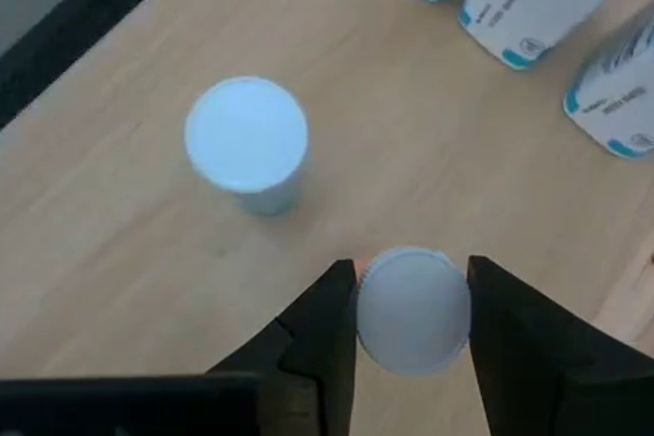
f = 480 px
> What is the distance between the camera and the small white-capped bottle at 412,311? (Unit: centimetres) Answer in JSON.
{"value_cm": 9.7}
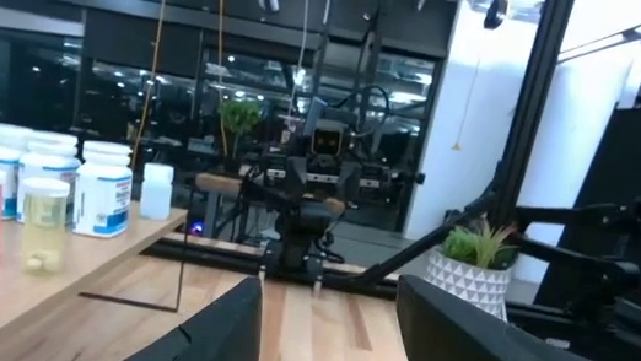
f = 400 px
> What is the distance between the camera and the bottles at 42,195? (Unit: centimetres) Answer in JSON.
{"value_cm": 25.0}
